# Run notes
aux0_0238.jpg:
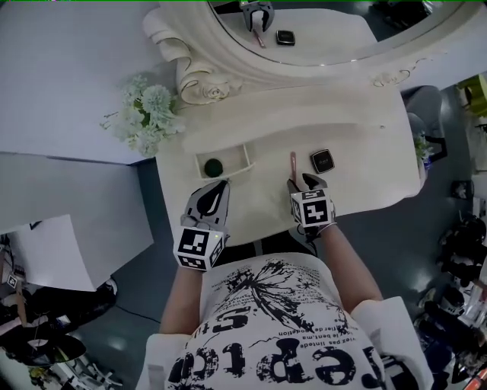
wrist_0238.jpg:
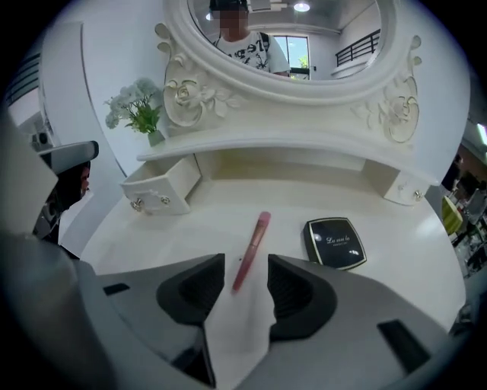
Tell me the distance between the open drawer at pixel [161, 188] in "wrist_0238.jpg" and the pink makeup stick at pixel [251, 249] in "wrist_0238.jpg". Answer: about 14.8 cm
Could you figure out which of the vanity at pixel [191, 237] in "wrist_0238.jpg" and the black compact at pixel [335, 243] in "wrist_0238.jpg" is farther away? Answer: the vanity
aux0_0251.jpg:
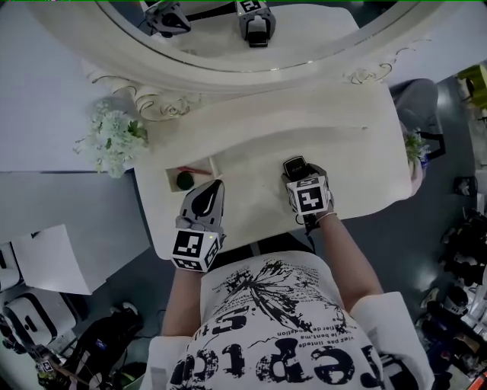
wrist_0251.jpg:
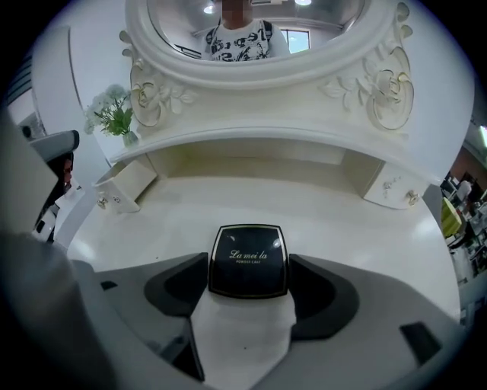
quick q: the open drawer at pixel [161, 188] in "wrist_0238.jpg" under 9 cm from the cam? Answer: no
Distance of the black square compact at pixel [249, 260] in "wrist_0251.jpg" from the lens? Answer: about 8.8 cm
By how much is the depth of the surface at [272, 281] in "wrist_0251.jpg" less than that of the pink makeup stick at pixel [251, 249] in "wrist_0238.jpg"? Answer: 3.8 cm
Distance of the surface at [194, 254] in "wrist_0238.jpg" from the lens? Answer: about 13.5 cm
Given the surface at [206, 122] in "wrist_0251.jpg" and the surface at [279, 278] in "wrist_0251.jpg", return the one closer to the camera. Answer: the surface at [279, 278] in "wrist_0251.jpg"
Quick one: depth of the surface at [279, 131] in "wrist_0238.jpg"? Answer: about 18.5 cm
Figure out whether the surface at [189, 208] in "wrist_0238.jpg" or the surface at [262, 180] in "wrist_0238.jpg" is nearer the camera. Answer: the surface at [189, 208] in "wrist_0238.jpg"
